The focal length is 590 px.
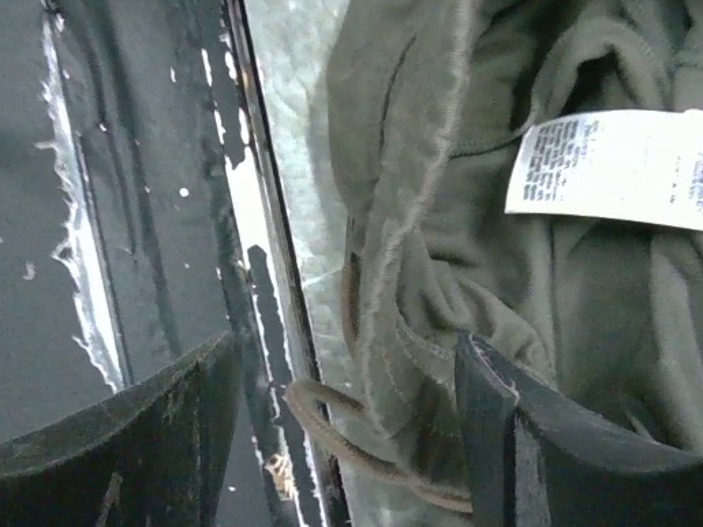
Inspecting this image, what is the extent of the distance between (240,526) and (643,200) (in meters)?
0.172

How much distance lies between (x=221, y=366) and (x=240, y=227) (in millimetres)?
92

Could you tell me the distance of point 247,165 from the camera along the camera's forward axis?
0.210 metres

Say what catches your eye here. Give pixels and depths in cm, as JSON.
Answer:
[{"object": "drawstring", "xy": [339, 444], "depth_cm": 20.3}, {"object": "cloth", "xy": [629, 306], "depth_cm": 18.2}]

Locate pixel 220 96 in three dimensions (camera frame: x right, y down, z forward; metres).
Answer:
(-0.046, -0.059, 0.211)

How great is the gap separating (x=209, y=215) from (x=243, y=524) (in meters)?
0.111

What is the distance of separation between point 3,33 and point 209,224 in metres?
0.097

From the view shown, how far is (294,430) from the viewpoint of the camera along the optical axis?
21.0 cm

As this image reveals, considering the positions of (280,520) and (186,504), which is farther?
(280,520)

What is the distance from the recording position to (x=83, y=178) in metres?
0.210

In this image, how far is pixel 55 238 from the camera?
20.9 cm

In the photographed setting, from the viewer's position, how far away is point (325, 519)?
0.688 feet

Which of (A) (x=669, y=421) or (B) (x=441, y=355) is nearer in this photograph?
(A) (x=669, y=421)

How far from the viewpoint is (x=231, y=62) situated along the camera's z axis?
211mm

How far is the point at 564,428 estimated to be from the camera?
8.2 cm

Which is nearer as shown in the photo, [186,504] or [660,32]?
[186,504]

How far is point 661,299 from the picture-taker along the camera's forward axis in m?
0.169

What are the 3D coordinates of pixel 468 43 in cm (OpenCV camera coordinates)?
(2.5, -4.7, 12.5)
